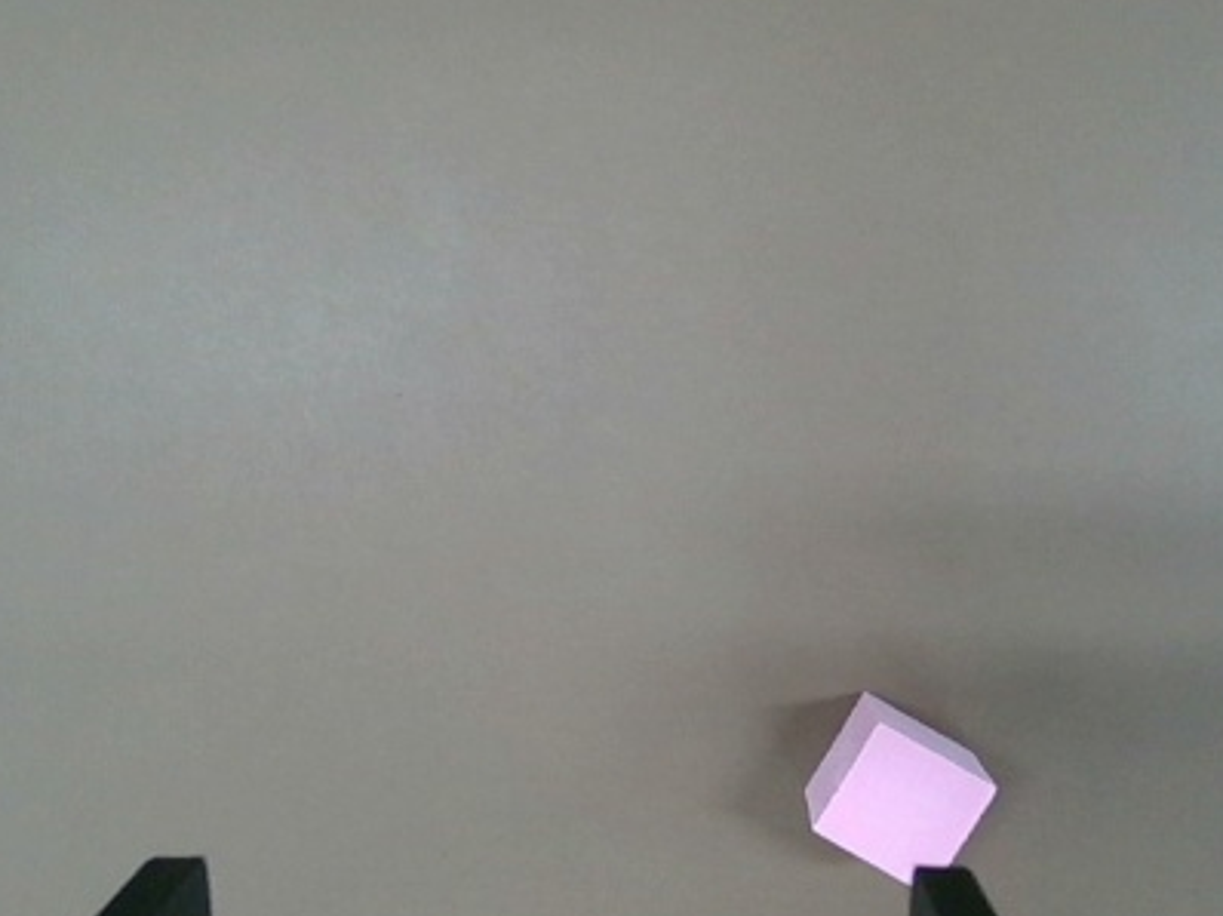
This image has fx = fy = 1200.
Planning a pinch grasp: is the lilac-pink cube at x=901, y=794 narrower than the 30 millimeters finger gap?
Nope

